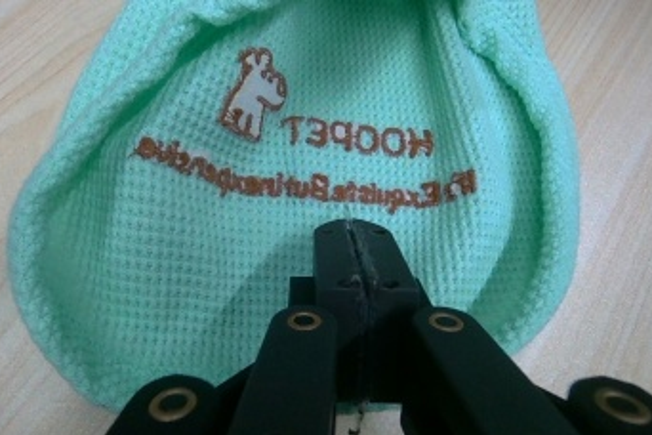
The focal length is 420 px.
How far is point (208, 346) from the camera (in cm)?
8.9
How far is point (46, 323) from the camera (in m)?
0.086
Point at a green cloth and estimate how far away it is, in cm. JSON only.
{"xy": [269, 119], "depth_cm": 10.9}
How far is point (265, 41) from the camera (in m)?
0.119
